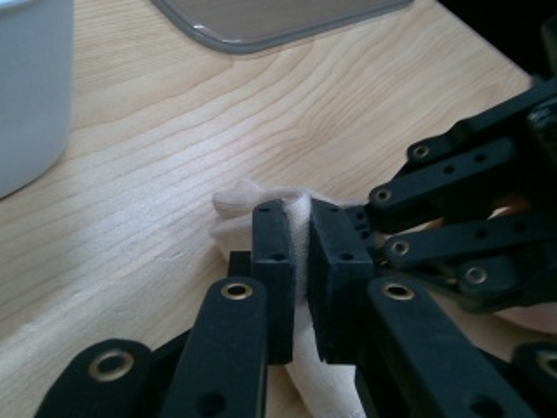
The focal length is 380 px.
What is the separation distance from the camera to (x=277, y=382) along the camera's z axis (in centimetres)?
13.7

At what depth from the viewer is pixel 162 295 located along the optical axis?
13.7 cm

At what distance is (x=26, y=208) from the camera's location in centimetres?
13.2

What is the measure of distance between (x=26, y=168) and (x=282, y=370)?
11.7 cm

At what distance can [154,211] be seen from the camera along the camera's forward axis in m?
0.153

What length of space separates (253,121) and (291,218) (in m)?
0.127

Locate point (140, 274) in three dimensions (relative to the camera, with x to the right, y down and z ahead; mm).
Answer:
(-51, 24, 137)

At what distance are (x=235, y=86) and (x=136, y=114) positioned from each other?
6.4 centimetres

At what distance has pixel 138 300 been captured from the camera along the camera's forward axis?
13.2 centimetres

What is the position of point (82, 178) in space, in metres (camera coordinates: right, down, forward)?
(-0.079, -0.012, 0.147)

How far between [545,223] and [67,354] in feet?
0.482

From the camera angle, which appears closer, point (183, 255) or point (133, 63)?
point (183, 255)

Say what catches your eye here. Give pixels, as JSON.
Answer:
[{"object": "cloth", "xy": [244, 195]}]

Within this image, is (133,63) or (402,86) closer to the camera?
(133,63)

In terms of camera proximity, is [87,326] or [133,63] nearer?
[87,326]

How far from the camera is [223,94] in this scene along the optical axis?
20.9cm

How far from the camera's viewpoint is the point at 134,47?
0.655 feet

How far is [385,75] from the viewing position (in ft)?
0.972
